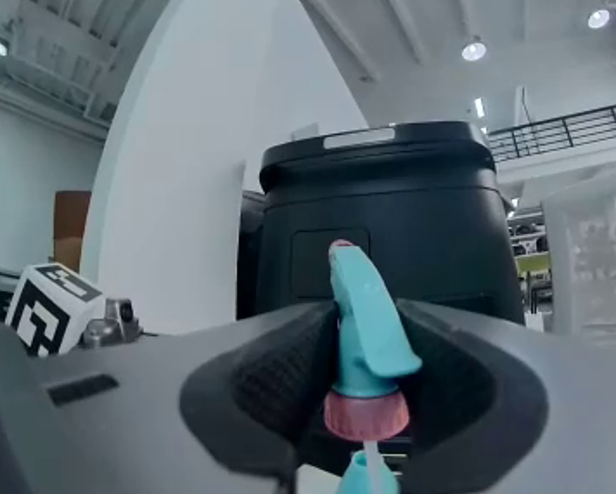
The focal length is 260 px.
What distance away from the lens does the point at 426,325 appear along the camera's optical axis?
8.5 centimetres

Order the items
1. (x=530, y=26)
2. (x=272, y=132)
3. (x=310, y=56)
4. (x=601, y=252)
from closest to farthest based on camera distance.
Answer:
(x=601, y=252) → (x=272, y=132) → (x=310, y=56) → (x=530, y=26)

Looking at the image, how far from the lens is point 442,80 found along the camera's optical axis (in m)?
4.434

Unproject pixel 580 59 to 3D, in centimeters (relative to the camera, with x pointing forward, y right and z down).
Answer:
(236.5, 511.0, -326.8)

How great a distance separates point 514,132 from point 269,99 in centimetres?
528.4

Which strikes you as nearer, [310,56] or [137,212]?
[137,212]

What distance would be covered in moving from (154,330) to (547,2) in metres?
6.229

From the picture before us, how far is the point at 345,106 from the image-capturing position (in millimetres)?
2737

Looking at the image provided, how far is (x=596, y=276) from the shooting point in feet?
1.041

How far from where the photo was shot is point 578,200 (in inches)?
11.95

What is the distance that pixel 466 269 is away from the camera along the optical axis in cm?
38.6

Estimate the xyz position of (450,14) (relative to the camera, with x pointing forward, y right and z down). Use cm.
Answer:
(313.7, 256.9, -430.4)

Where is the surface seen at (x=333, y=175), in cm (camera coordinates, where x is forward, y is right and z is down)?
(48.9, 4.6, -13.5)

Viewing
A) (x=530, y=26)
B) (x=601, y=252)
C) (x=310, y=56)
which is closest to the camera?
(x=601, y=252)

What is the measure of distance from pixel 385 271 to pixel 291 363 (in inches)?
14.42

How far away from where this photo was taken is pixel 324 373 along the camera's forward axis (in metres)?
0.111

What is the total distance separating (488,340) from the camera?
65mm

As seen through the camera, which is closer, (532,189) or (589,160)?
(589,160)

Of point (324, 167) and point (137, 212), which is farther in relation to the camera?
point (324, 167)

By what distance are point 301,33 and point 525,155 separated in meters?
4.962

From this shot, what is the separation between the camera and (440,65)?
429.0 cm

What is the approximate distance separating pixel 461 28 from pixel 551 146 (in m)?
3.071

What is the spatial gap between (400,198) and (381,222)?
5.5cm
